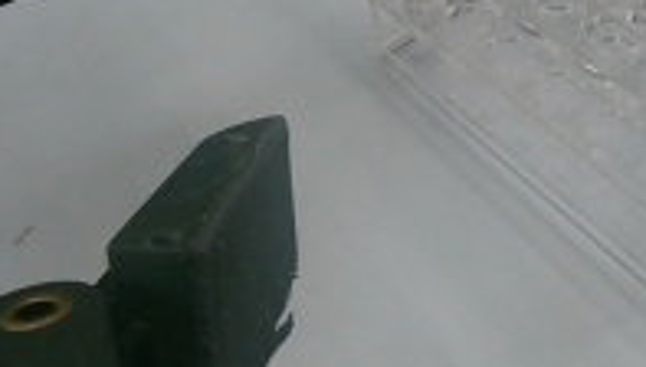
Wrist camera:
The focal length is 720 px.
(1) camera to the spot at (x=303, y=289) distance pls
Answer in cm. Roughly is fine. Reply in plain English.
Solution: In this image, the depth of the spot at (x=303, y=289) is roughly 23cm.
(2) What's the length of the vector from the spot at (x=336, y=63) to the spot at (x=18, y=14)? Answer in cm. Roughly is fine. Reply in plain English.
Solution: Between the spot at (x=336, y=63) and the spot at (x=18, y=14), the distance is 17cm.
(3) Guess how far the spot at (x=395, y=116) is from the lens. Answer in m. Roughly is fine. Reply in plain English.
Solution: Measured from the camera, the spot at (x=395, y=116) is 0.27m away.
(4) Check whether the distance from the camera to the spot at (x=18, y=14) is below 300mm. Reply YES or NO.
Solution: NO
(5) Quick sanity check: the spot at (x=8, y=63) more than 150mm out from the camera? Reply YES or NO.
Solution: YES
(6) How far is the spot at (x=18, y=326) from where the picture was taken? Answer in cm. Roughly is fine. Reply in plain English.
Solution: The z-distance from the camera to the spot at (x=18, y=326) is 7cm.
